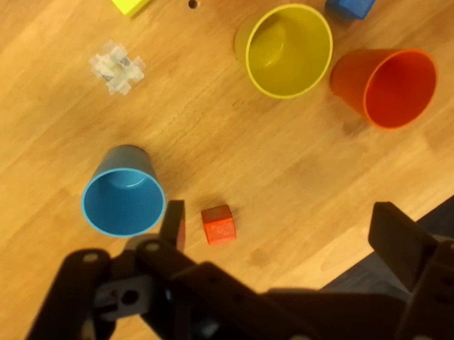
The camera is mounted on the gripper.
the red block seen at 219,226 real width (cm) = 4
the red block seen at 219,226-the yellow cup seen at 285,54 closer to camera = yellow cup
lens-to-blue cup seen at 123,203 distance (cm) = 39
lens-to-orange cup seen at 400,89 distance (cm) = 37
